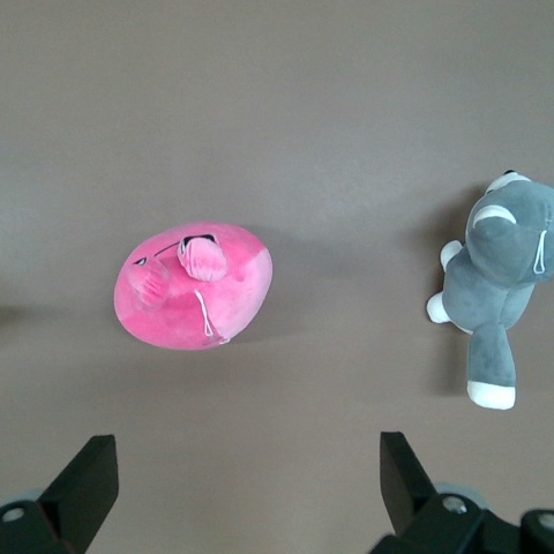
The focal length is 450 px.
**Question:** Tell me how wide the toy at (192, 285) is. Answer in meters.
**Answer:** I'd put it at 0.169m.

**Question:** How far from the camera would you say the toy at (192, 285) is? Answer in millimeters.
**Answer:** It's 451mm away.

